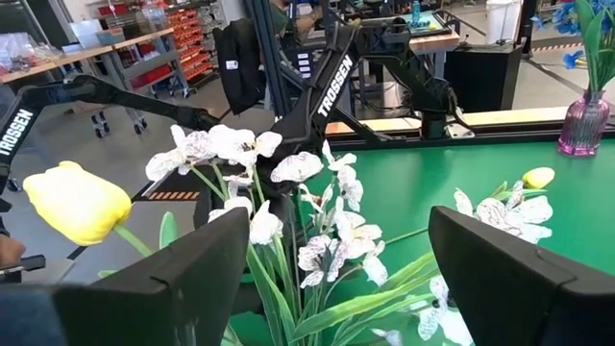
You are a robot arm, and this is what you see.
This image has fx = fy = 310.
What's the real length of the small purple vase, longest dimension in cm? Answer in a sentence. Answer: At full length, the small purple vase measures close to 13.0 cm.
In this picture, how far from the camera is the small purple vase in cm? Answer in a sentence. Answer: In this image, the depth of the small purple vase is roughly 58.3 cm.
